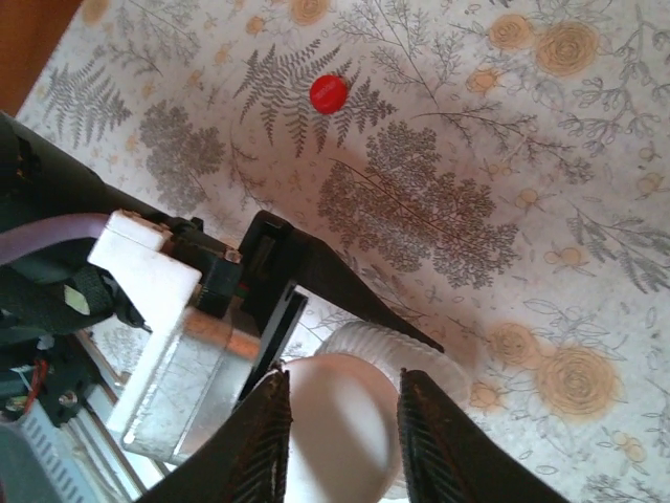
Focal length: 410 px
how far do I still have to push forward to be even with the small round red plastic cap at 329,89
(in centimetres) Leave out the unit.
28.1
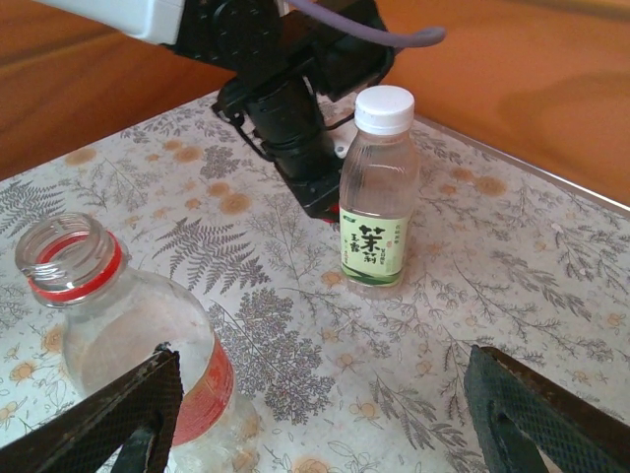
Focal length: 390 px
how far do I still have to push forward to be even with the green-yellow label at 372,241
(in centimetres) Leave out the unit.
21.3
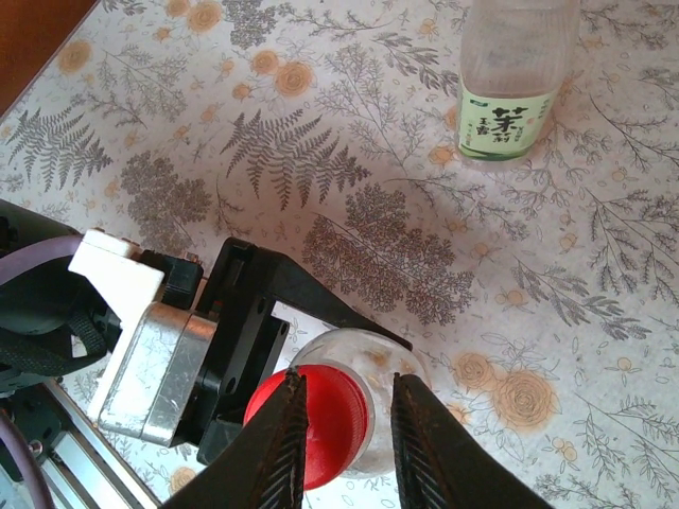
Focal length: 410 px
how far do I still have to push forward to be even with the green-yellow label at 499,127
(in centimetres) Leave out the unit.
21.7
